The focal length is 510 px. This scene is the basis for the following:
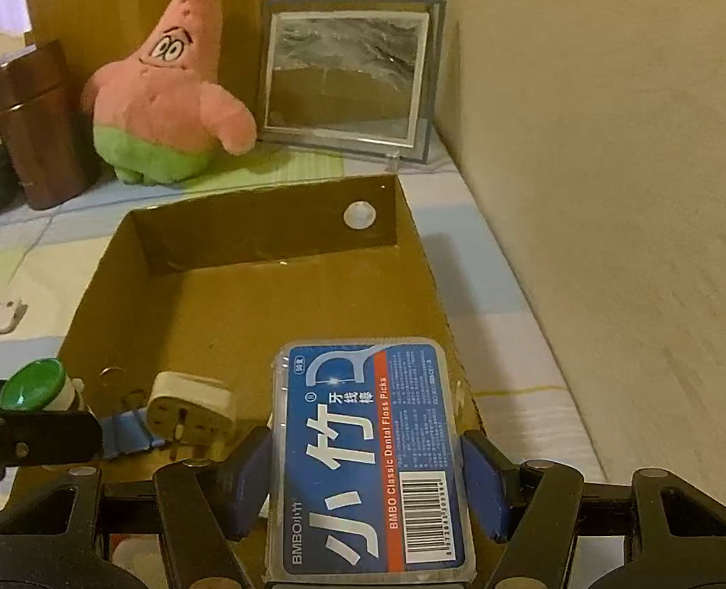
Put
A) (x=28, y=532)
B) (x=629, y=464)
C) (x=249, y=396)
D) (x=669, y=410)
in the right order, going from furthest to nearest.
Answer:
1. (x=249, y=396)
2. (x=629, y=464)
3. (x=669, y=410)
4. (x=28, y=532)

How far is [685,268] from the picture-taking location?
0.179 metres

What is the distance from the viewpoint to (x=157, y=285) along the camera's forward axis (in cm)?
39.8

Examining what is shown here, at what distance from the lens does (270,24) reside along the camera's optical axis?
21.04 inches

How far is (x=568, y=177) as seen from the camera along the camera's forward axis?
11.18 inches

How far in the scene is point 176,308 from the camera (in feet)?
1.235

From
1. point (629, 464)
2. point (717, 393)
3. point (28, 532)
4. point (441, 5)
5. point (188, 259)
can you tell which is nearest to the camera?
point (28, 532)

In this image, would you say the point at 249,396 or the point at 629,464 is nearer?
the point at 629,464

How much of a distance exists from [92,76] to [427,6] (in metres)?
0.395

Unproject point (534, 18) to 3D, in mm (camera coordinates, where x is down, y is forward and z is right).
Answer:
(-180, 291, 110)

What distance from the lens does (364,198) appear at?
1.294 feet

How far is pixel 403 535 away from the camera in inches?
4.48

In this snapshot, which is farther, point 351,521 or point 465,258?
point 465,258

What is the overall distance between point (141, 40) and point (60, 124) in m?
0.140

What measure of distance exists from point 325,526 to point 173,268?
1.103 feet

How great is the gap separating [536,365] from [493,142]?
19.8 centimetres

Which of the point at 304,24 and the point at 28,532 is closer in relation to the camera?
the point at 28,532

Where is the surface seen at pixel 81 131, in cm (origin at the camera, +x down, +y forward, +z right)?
(-20.1, 54.6, -34.2)

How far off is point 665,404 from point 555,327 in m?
0.128

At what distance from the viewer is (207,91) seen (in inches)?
19.62

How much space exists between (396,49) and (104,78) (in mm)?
334

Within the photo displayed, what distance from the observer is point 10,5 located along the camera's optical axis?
1094mm

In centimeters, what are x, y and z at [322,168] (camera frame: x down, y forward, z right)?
(-13.4, 54.5, -4.3)
